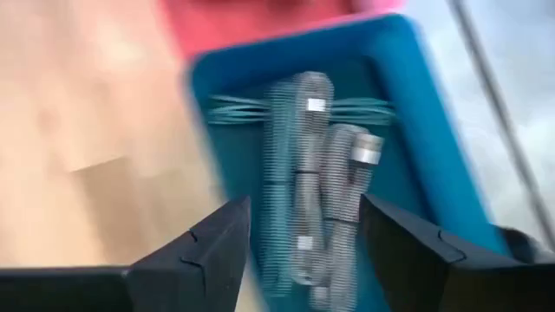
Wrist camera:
What's the planar correction from the current tool axis to the blue bin seen at x=367, y=53 in cm? Leave out the unit. Count right and up as positive.

6.7, 5.4

Suppose you drive the end effector forward by 40 cm. Would you still come up short of the blue bin seen at x=367, y=53? Answer yes or no.

no

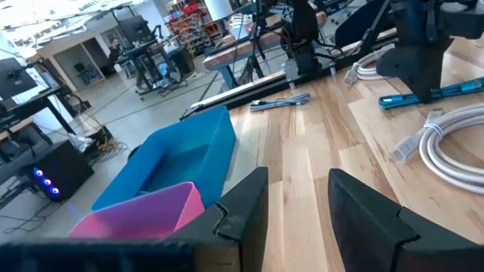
What's the planar correction from the current tool axis to the pink bin seen at x=147, y=217 in cm? Leave out the unit. Positive means right and up.

-18.9, -19.2

Suppose you drive the end effector forward by 10 cm. Would you still come up short of the pink bin seen at x=147, y=217? Answer yes or no.

yes

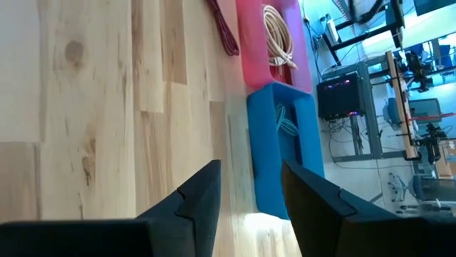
Suppose you drive the end effector forward by 20 cm. Would you still come up short of the shallow pink plastic bin seen at x=261, y=74? Answer yes or no.

yes

